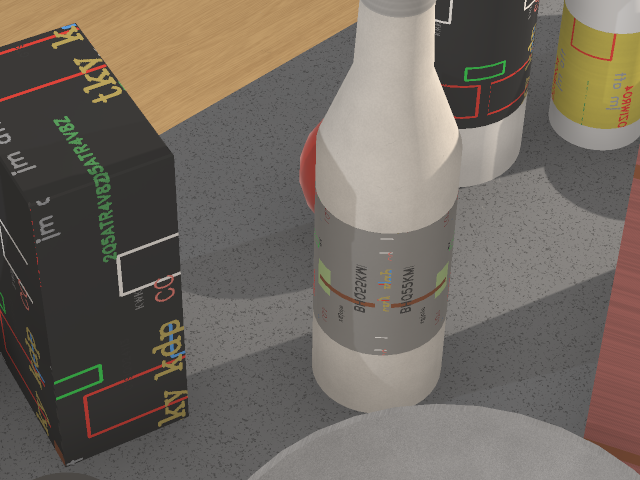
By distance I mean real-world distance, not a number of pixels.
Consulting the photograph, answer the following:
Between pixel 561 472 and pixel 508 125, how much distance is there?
23.5 cm

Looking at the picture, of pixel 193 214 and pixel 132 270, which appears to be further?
pixel 193 214

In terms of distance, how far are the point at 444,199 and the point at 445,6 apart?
14.1cm

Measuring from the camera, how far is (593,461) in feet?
2.327

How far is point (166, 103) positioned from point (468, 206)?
127.7cm

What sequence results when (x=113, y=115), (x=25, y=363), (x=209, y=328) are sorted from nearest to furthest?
1. (x=113, y=115)
2. (x=25, y=363)
3. (x=209, y=328)

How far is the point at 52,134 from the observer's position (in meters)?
0.700

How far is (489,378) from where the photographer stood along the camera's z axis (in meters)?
0.826

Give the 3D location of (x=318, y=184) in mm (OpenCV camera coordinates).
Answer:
(-1, -23, 738)

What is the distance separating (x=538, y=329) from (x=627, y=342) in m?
0.148

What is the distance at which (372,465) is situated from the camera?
0.728 m

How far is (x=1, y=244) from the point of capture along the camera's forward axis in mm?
742

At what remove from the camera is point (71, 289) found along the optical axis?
713 millimetres

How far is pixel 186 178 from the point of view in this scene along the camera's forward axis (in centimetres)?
91.7

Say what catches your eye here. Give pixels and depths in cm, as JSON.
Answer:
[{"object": "box", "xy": [87, 250], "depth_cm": 70.3}]

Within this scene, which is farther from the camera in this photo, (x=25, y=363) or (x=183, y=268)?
(x=183, y=268)

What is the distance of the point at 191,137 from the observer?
93.9 cm

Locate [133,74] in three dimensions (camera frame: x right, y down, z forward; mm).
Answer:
(-227, -202, 2184)
